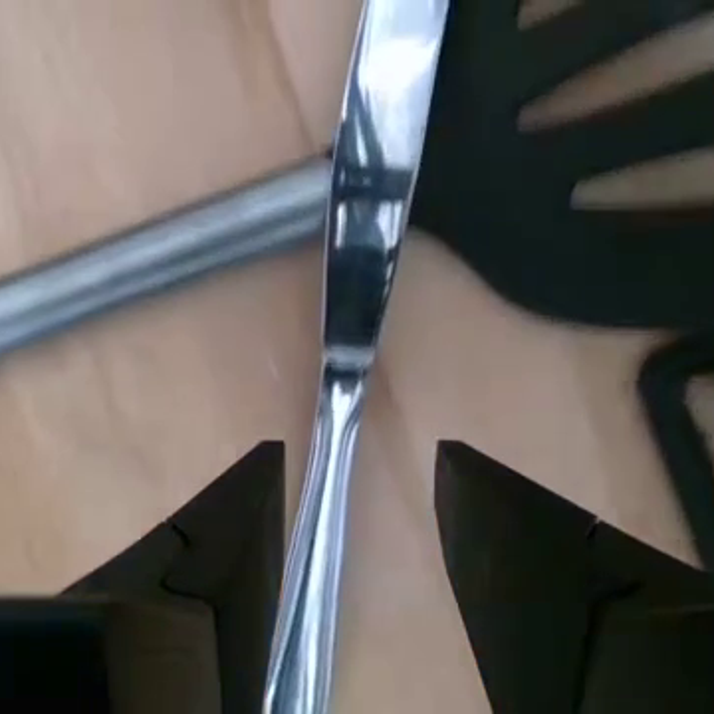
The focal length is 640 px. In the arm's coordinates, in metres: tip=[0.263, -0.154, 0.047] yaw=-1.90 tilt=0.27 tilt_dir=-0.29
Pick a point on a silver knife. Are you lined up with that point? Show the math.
Silver knife: at (381, 131)
Spot straight below the gripper: (349, 424)
Error right in the picture ≈ 0.006 m
Error up in the picture ≈ 0.068 m
Picture right, in the arm's axes = (cos(yaw), sin(yaw)) = (cos(-1.90), sin(-1.90)) = (-0.323, -0.946)
Picture up, in the arm's axes = (-sin(yaw), cos(yaw)) = (0.946, -0.323)
Move = error right × picture right + error up × picture up = 0.006 × (-0.323, -0.946) + 0.068 × (0.946, -0.323) = (0.062, -0.028) m
Goal = tip + move = (0.263, -0.154) + (0.062, -0.028) = (0.325, -0.182) m
Distance to move = √(0.062² + (-0.028)²) = 0.068 m
Lined up (within 0.02 m)? 0.068 ≥ 0.02, so no
